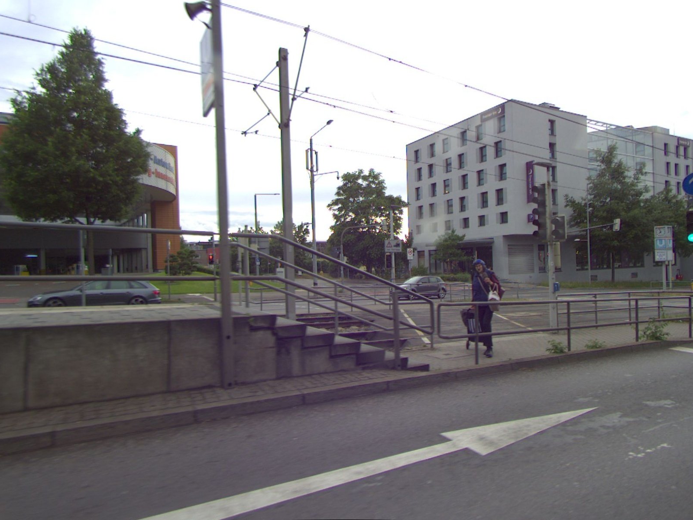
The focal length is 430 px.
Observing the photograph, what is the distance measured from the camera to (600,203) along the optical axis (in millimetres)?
48461

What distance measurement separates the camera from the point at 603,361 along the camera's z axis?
667cm

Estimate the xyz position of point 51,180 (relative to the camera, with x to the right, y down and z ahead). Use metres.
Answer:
(-14.21, -3.70, 20.62)

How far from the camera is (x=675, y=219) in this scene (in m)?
55.1

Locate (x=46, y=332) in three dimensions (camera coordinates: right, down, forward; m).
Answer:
(-2.76, 0.64, 3.93)

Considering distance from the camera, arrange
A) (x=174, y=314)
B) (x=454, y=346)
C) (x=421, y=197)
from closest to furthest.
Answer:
(x=174, y=314) → (x=454, y=346) → (x=421, y=197)

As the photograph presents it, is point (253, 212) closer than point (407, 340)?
No

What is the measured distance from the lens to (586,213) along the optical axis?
50616mm

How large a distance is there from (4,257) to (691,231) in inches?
4505

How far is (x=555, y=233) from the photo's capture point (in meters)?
10.5

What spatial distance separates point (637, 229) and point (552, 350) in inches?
1951

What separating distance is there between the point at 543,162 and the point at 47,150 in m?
21.5

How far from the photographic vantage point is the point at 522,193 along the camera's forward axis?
51.7 metres

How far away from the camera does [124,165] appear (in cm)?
2274

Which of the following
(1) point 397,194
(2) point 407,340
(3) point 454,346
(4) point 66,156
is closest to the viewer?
(3) point 454,346

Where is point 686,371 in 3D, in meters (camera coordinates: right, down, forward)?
(4.92, 1.54, 6.13)

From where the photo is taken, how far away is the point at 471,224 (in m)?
56.9

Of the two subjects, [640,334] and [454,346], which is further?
[640,334]

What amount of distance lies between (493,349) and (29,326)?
6871 mm

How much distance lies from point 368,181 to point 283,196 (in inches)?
1853

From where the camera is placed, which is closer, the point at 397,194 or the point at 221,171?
the point at 221,171

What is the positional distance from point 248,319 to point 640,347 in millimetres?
7203

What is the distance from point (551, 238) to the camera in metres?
10.7
